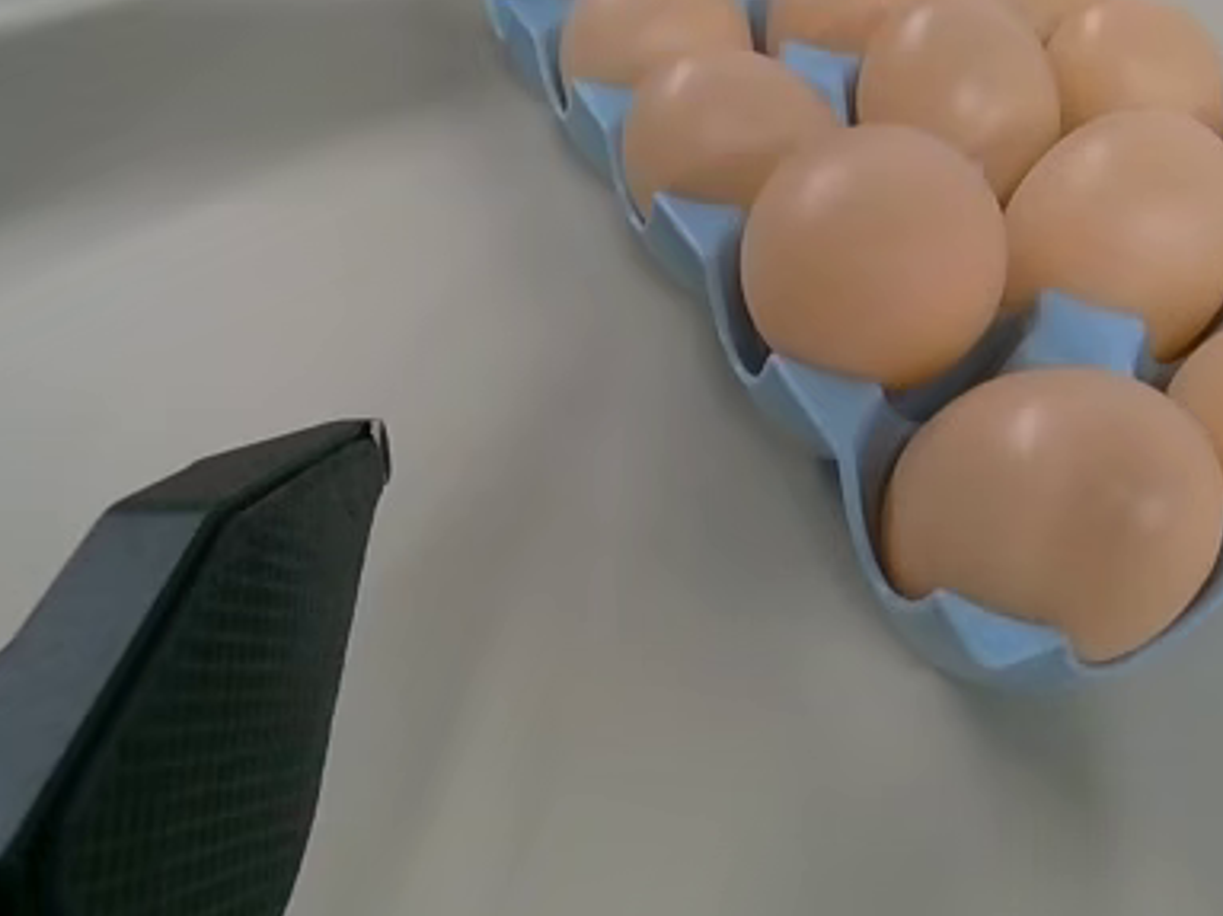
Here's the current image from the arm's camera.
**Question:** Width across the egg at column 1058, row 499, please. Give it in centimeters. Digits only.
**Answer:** 4.3

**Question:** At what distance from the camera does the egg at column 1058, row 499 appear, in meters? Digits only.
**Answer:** 0.164

